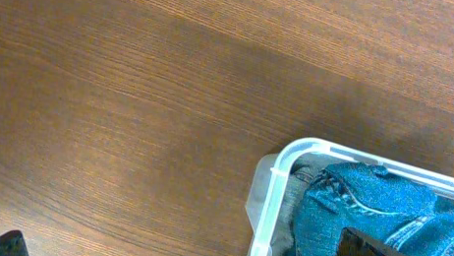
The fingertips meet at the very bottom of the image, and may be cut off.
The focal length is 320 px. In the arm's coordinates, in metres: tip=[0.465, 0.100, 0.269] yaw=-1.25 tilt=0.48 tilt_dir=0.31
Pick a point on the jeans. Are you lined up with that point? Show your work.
Jeans: at (433, 227)
Where the gripper would land: (182, 168)
Gap right in the picture ≈ 0.215 m
Gap up in the picture ≈ -0.039 m
Picture right, in the arm's axes = (cos(yaw), sin(yaw)) = (cos(-1.25), sin(-1.25)) = (0.315, -0.949)
Picture up, in the arm's axes = (-sin(yaw), cos(yaw)) = (0.949, 0.315)
Move = gap right * picture right + gap up * picture up = 0.215 * (0.315, -0.949) + (-0.039) * (0.949, 0.315) = (0.031, -0.216) m
Target = tip + move = (0.465, 0.100) + (0.031, -0.216) = (0.496, -0.116) m
Length of the move = sqrt(0.031^2 + (-0.216)^2) = 0.218 m
Lined up (within 0.02 m)? 0.218 >= 0.02, so no
